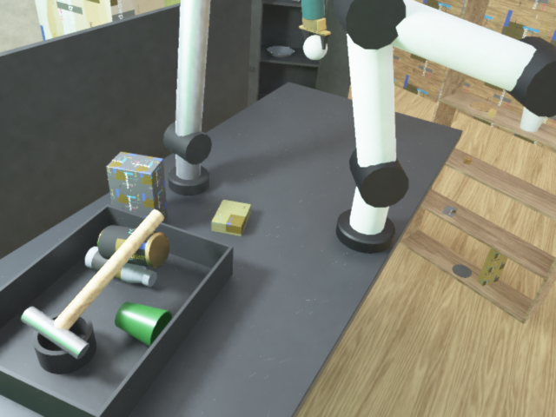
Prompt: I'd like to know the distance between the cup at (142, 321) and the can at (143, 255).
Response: 117 mm

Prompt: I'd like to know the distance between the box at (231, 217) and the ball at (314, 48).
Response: 562 mm

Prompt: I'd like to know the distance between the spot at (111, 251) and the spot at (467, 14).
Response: 1635 mm

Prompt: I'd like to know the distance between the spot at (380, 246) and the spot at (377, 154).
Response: 221 mm

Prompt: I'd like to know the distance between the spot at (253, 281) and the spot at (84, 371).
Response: 350 mm

